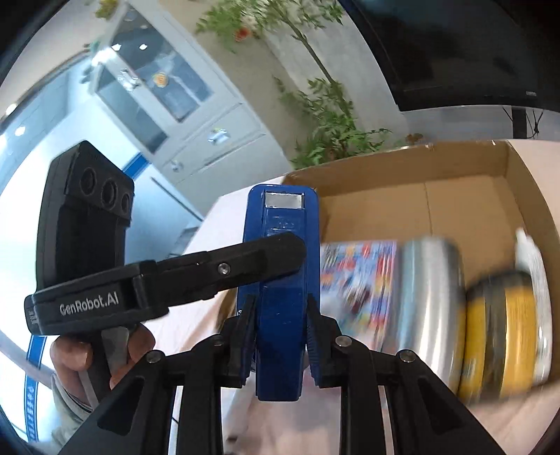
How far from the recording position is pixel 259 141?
83.3cm

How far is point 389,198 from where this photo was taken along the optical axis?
1.081ft

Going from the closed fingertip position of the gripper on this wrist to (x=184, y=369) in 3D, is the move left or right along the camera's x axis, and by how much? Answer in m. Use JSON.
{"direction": "left", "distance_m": 0.036}

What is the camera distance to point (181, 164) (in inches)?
43.61

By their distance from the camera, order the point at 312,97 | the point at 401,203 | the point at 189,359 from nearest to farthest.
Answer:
the point at 189,359
the point at 401,203
the point at 312,97

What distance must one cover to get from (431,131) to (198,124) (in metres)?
1.091

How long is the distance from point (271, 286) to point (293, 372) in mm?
51

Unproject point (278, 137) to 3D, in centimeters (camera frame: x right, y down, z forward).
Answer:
(-1.5, -40.3, 80.2)

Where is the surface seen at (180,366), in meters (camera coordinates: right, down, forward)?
(-0.037, 0.047, 0.062)

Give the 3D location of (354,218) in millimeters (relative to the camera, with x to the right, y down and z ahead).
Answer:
(120, -31, 347)

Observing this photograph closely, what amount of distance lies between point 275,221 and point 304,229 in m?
0.017

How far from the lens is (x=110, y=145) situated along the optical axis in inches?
40.58

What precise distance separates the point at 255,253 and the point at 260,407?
0.779 feet

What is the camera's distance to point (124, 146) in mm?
1114

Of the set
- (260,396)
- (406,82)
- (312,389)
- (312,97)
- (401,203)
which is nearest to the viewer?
(260,396)

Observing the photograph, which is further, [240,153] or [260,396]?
[240,153]

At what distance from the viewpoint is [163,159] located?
112.1cm

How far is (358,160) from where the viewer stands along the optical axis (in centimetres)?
34.1

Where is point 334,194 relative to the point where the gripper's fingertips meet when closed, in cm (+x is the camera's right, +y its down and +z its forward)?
(10.2, -12.1, 28.1)

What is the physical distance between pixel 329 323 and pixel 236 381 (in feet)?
0.157

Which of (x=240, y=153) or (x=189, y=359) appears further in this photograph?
(x=240, y=153)

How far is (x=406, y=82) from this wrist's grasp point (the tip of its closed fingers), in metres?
0.695

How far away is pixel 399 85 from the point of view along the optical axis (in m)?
0.459

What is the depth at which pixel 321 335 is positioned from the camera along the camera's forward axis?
0.081 metres

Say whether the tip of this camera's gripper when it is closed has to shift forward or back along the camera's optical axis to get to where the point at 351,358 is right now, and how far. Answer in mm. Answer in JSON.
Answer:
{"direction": "back", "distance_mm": 66}

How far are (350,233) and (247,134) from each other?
704 mm

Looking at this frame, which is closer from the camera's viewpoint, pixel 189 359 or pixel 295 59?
pixel 189 359
